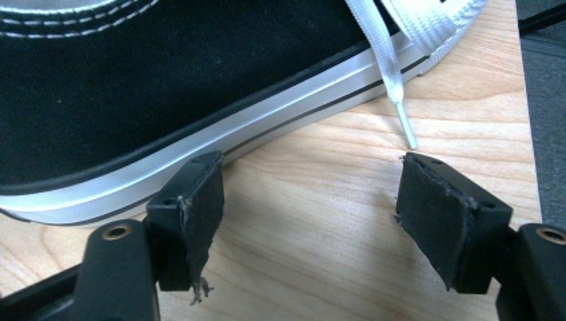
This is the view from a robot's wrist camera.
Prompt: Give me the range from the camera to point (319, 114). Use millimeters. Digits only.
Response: 122

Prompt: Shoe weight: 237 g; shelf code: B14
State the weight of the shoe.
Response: The shoe weighs 237 g.

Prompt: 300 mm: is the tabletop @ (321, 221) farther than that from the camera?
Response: no

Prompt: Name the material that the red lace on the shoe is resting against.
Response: The lace is white, not red.

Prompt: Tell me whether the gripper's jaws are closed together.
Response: No, they are apart.

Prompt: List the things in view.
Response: A black shoe with white laces, a wood-grain surface, two black gripper fingers

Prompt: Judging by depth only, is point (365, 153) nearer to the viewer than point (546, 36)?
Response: yes

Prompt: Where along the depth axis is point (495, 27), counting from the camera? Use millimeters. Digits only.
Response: 157

